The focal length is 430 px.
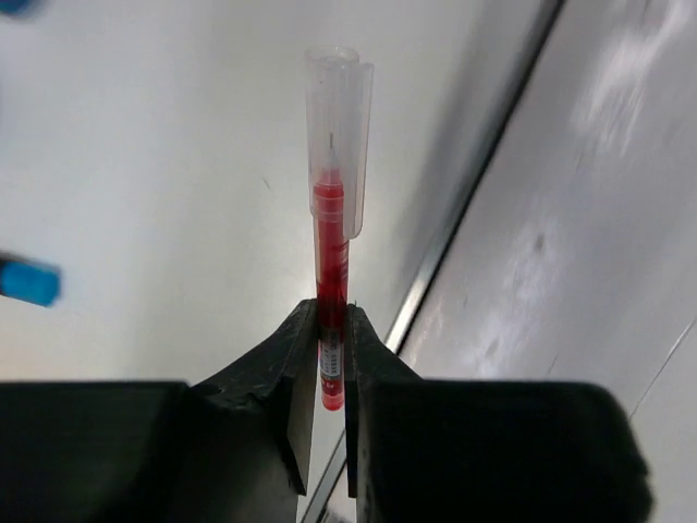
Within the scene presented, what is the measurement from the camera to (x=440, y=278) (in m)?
0.265

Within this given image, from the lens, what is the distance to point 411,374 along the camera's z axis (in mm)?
86

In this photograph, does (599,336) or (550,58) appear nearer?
(550,58)

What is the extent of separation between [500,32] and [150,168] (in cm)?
23.2

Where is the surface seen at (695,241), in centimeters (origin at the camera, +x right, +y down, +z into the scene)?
(19.5, -1.4, 23.8)

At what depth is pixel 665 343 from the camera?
0.253 m

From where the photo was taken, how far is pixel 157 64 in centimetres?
27.0

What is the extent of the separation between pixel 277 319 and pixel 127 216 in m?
0.126

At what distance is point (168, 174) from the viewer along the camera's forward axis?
0.284 meters

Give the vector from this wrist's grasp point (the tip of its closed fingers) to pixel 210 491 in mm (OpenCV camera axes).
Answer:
(-10, 10, -99)

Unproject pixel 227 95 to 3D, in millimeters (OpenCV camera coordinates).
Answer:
(-76, -107, 267)

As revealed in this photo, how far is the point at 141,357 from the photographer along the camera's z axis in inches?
12.53

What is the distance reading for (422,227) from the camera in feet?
0.867

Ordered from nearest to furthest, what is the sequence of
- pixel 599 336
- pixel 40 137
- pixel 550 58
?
pixel 550 58 < pixel 599 336 < pixel 40 137

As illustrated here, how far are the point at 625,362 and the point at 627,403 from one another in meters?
0.029

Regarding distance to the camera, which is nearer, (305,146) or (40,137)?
(305,146)

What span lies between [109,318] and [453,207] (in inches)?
10.18

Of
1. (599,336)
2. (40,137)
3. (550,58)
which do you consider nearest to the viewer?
(550,58)

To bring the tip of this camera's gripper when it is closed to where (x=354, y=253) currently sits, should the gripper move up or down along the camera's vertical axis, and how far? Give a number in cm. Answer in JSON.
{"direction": "up", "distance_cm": 2.4}

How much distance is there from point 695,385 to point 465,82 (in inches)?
9.00

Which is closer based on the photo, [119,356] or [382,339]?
[382,339]

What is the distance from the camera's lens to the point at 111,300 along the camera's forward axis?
0.311 m

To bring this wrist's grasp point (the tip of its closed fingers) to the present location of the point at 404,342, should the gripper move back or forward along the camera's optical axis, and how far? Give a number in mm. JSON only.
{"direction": "forward", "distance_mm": 131}

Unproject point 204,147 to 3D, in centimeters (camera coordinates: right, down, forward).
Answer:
(-9.3, -7.6, 27.6)

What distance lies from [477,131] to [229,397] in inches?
8.87

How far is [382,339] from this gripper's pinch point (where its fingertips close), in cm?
14.1

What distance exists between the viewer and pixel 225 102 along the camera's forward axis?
0.878 ft
